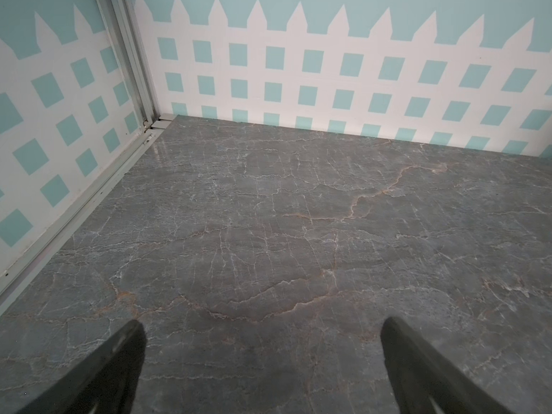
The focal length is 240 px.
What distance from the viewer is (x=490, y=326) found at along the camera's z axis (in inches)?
8.00

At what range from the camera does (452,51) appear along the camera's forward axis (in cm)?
35.3

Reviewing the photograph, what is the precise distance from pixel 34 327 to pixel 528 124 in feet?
2.189

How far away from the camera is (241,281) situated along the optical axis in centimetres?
21.4

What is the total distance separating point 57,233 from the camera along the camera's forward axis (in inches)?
11.29

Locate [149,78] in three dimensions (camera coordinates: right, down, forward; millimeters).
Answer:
(-227, -216, 409)

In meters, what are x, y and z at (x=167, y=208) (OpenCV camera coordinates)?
(-0.124, 0.001, 0.267)

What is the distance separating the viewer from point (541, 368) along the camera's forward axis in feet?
0.609

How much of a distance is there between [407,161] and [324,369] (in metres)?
0.293

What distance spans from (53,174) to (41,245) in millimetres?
84

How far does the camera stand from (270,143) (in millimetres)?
369

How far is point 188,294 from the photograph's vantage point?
203 mm

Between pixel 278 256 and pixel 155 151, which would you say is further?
pixel 155 151

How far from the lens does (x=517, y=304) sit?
0.217m

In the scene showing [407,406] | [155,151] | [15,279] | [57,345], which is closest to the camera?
[407,406]

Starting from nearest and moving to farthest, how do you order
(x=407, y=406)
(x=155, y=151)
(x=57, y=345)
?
1. (x=407, y=406)
2. (x=57, y=345)
3. (x=155, y=151)

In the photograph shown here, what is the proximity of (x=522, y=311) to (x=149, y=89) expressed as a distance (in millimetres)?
558

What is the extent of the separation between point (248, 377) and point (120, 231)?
18.3cm

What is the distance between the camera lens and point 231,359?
174 mm

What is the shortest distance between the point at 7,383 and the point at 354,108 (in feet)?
1.616

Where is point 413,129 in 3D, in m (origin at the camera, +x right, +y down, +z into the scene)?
(0.237, -0.127, 0.428)

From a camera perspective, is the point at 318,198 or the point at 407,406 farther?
the point at 318,198

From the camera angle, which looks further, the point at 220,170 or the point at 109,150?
the point at 109,150
